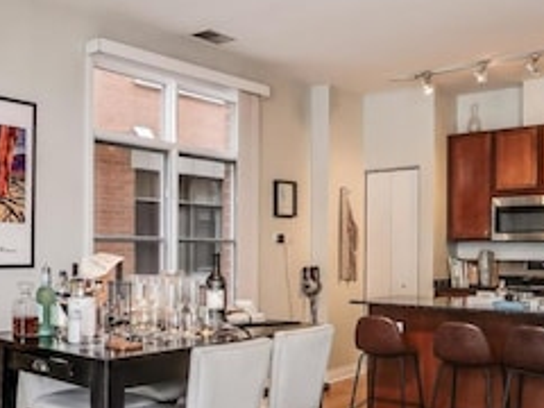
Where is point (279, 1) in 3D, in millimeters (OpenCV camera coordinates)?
(12, -1213, 4448)

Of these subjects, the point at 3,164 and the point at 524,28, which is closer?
the point at 3,164

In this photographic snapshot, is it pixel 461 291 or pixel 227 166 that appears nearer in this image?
pixel 227 166

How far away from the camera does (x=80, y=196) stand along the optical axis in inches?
168

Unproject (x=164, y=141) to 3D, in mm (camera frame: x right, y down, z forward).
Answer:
(-780, -442, 5015)

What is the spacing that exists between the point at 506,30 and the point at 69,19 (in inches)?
116

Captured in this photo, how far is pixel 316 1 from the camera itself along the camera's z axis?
14.7ft

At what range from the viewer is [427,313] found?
205 inches

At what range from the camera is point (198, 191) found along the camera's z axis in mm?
5389

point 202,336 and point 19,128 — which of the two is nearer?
point 202,336

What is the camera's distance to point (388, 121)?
23.7 ft

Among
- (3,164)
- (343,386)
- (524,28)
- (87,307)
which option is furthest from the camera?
(343,386)

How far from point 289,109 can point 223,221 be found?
4.35ft

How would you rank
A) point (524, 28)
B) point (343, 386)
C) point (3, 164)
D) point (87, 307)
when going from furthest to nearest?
1. point (343, 386)
2. point (524, 28)
3. point (3, 164)
4. point (87, 307)

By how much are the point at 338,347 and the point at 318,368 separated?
361 cm

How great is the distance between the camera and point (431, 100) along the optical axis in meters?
6.97

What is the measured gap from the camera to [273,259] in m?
6.02

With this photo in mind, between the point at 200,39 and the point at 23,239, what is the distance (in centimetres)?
211

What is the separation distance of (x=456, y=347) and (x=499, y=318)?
46 cm

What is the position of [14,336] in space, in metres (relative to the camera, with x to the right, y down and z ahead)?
(-1.07, 0.56, 2.77)

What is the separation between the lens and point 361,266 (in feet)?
23.8

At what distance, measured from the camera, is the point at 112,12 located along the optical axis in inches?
175

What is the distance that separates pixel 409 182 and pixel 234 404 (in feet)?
15.9
